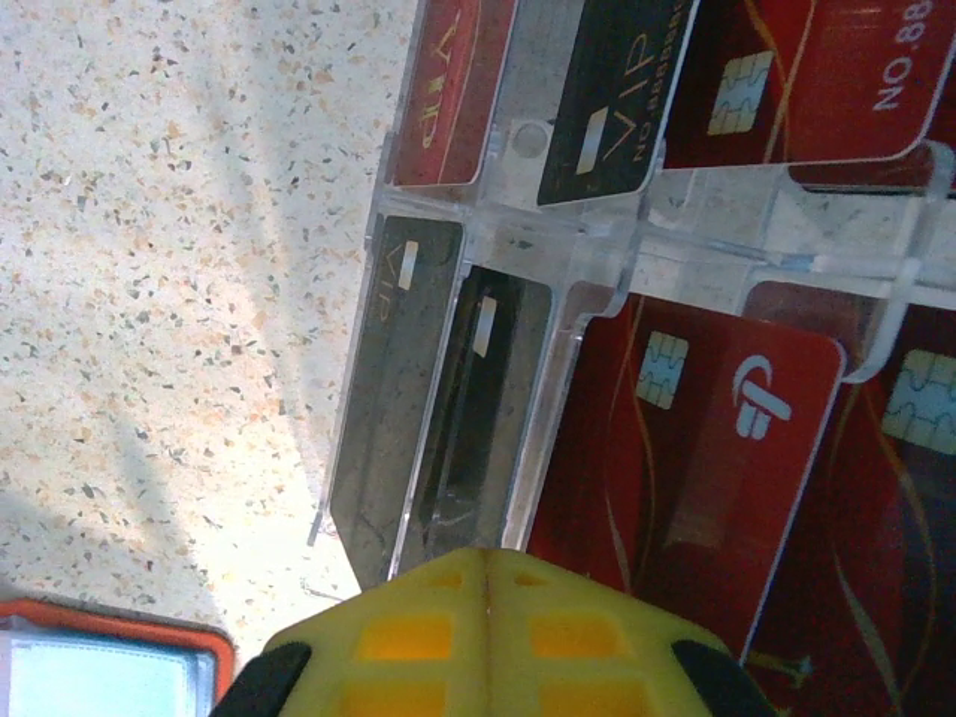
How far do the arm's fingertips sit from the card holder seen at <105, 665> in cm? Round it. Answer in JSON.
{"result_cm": 16}
